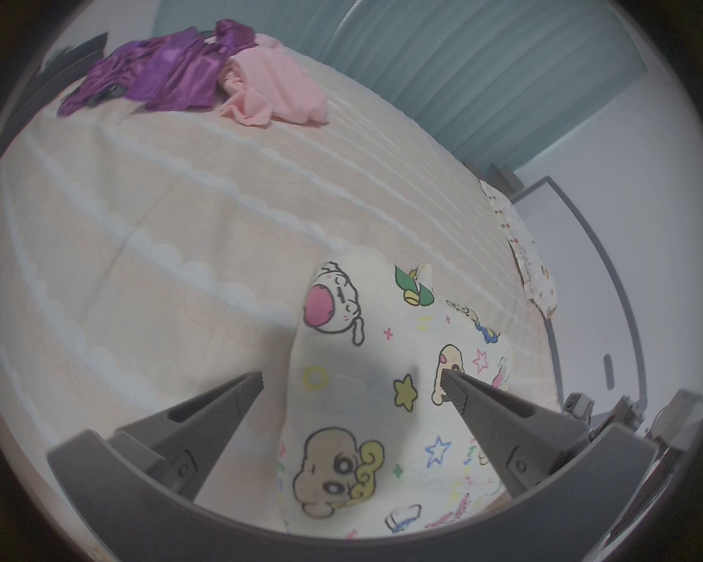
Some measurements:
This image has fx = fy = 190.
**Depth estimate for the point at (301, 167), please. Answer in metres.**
0.191m, roughly.

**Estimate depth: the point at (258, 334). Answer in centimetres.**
10.9cm.

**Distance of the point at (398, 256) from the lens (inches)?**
It's about 8.2in away.

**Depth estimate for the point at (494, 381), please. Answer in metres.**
I'd estimate 0.157m.

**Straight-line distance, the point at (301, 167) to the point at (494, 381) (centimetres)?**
Best guess: 31.5cm.

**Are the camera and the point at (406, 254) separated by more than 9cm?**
Yes.

